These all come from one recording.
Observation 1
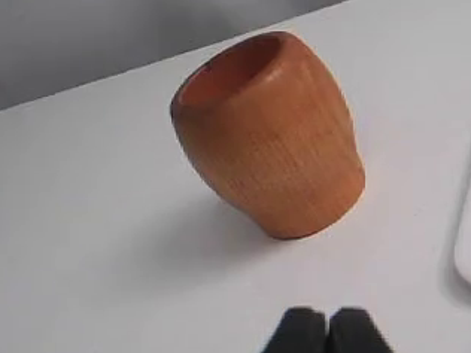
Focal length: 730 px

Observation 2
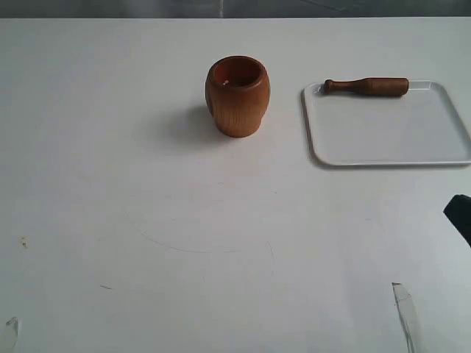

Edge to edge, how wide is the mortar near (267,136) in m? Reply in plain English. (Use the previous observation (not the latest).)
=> 0.098 meters, roughly.
